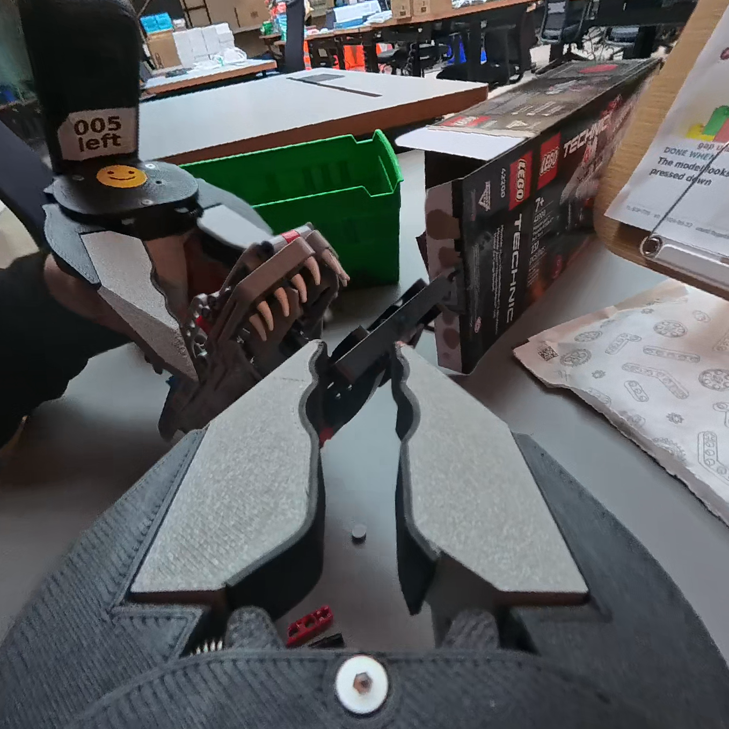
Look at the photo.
Question: What distance separates pixel (595, 690) from the camera?
A) 48 mm
B) 129 mm
C) 29 mm
D) 79 mm
Answer: A

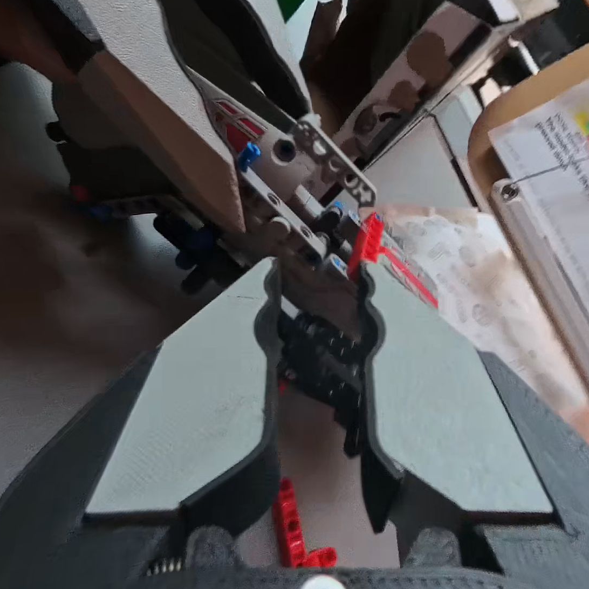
Question: What distance separates pixel (470, 449) from the camera?
A) 70 mm
B) 41 mm
Answer: A

